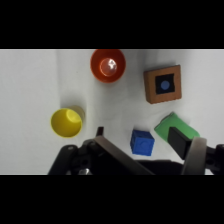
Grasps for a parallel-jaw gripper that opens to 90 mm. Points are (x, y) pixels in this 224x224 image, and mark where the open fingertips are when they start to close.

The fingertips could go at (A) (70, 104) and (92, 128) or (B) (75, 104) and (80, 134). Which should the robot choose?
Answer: B

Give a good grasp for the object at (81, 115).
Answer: [[57, 108], [81, 131]]

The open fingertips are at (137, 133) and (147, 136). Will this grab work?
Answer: No

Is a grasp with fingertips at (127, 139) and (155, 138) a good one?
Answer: Yes

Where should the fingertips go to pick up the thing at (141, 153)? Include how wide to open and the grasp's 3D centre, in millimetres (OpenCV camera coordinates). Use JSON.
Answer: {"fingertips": [[128, 148], [151, 132]], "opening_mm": 89, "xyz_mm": [88, 86, 383]}

